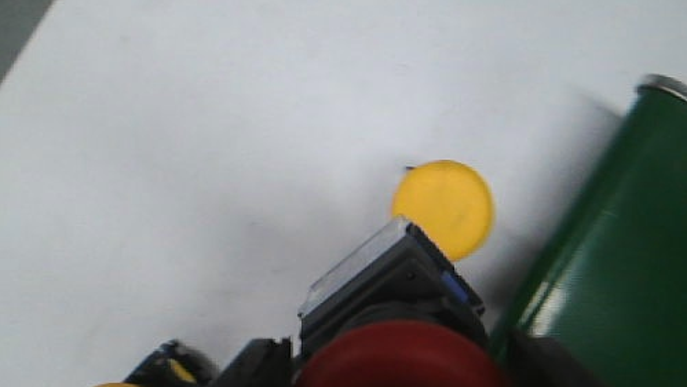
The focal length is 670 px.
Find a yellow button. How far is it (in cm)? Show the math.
Position in the image: (442, 196)
Edges: (408, 172), (486, 233)
Size in the image = √((486 − 408)² + (233 − 172)²) = 99 px
True size ≈ 3.6 cm
Depth = focal length × true size / size in the image = 670 × 3.6 / 99 = 24.4 cm
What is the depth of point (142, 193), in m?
0.31
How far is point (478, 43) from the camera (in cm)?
31.9
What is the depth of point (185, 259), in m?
0.31
